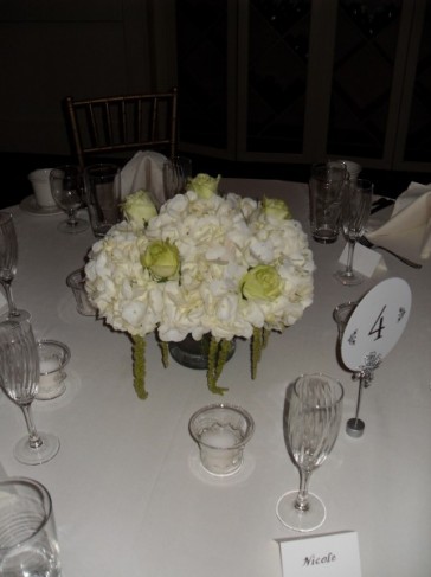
Prompt: Would you say the glass votive holder at (222, 436) is wider than 0.18 m?
Response: no

Prompt: Depth estimate for the tea light candle at (51, 369), please. Use a full sentence.
Response: The picture puts the tea light candle at (51, 369) at a depth of 1.181 m.

Prompt: Let's figure out how wide the wine glass at (309, 444) is. Use a full sentence.
Response: To grasp the wine glass at (309, 444), the gripper must open about 0.052 m.

Prompt: What's the depth to the wine glass at (309, 444)? Use a full sentence.
Response: The range from the camera to the wine glass at (309, 444) is 0.960 m.

